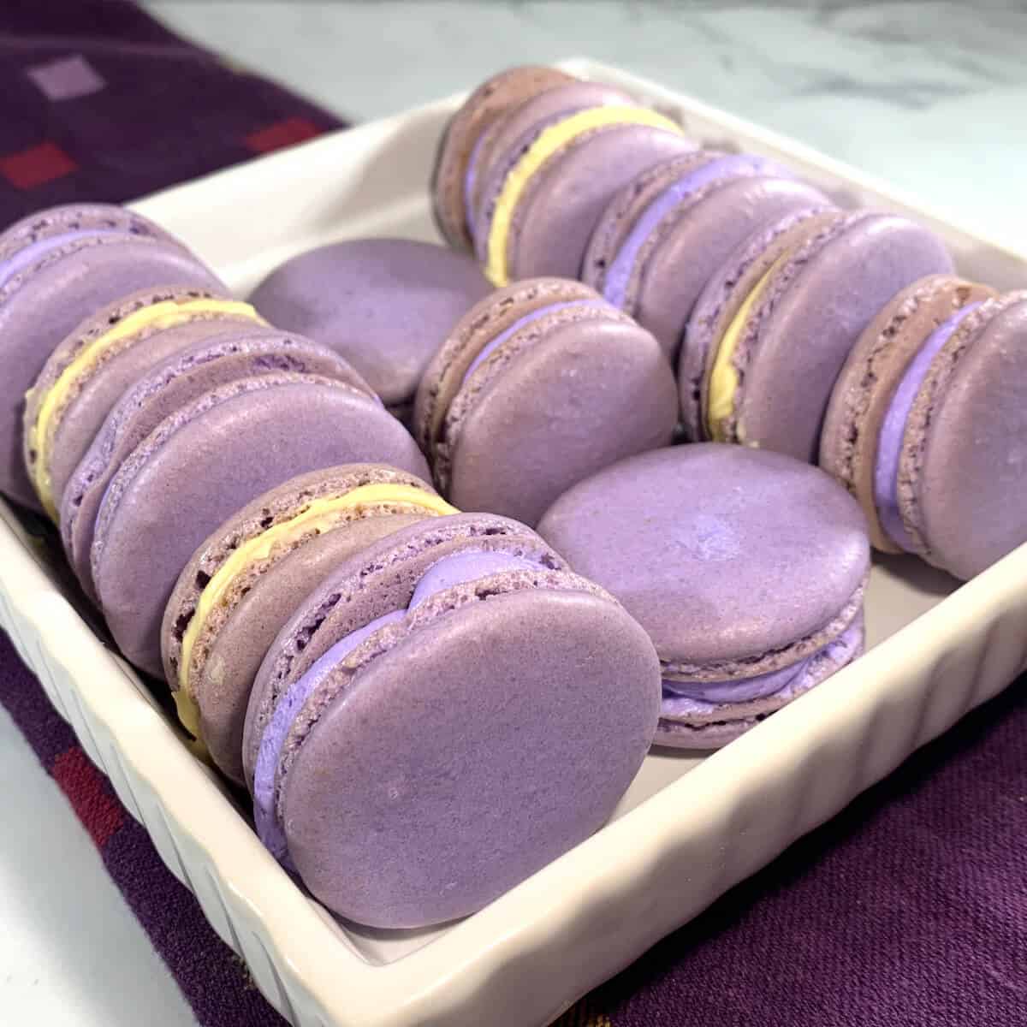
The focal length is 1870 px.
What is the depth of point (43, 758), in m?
0.253
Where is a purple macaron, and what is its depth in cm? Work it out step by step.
Location: (446, 720)
Opposite edges: (286, 864), (596, 587)
Size in the image = sqrt((596 - 286)**2 + (864 - 587)**2) = 416 px
True size ~ 4.5 cm
Distance from the camera = focal length * true size / size in the image = 1870 * 4.5 / 416 = 20.2 cm
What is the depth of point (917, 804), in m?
0.238
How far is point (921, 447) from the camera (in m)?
0.244
